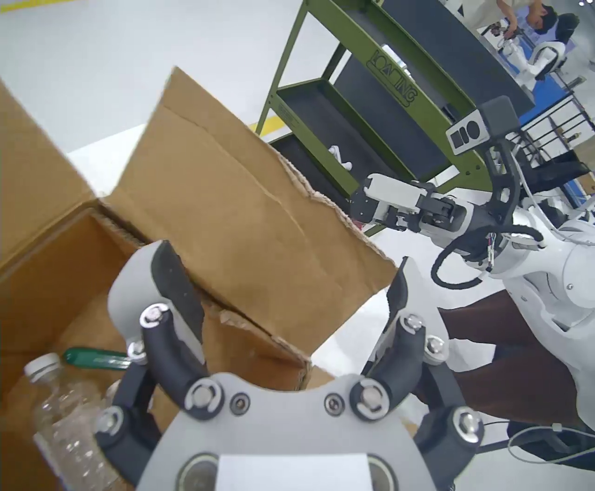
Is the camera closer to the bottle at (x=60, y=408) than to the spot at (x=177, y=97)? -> Nope.
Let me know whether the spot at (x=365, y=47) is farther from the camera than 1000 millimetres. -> Nope.
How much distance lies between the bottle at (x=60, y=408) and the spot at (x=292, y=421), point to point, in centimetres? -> 34.3 centimetres.
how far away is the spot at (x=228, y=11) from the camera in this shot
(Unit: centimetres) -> 167.8 centimetres.
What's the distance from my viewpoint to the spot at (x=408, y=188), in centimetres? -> 20.6 centimetres.
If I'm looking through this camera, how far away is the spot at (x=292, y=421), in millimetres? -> 58 millimetres.
